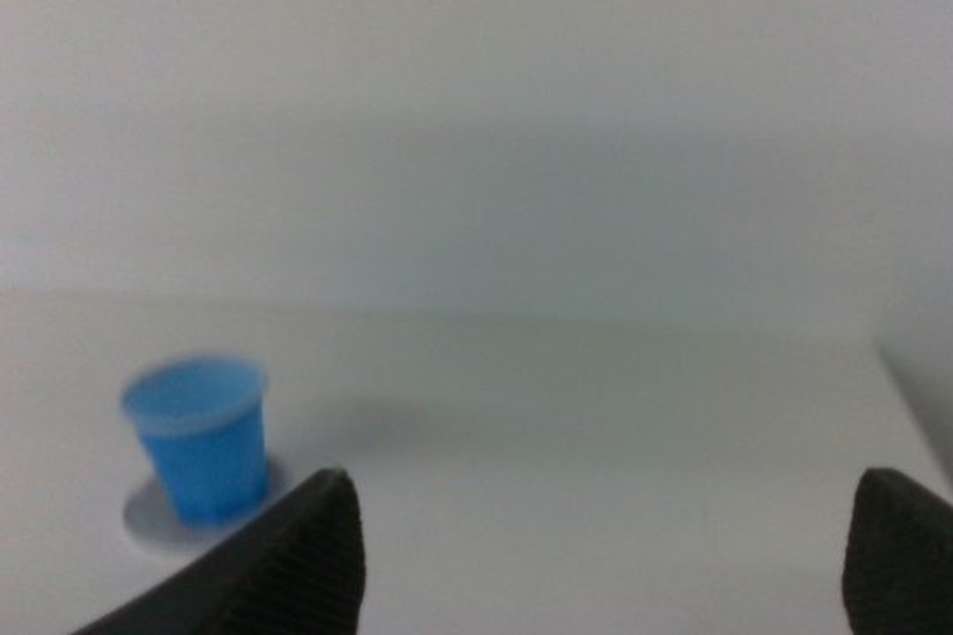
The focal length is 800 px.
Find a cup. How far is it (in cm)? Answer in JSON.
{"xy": [202, 438], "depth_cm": 40.1}
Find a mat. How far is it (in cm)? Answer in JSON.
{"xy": [150, 519], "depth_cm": 44.1}
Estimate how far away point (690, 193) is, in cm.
61.0
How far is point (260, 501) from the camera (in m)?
0.457
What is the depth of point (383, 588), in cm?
40.4
